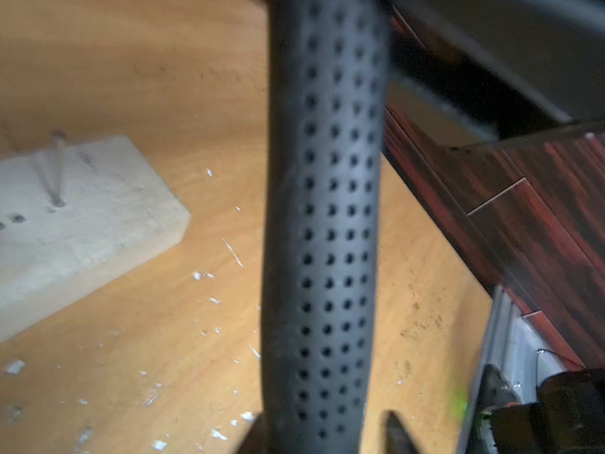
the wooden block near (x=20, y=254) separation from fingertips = 18.0 centimetres
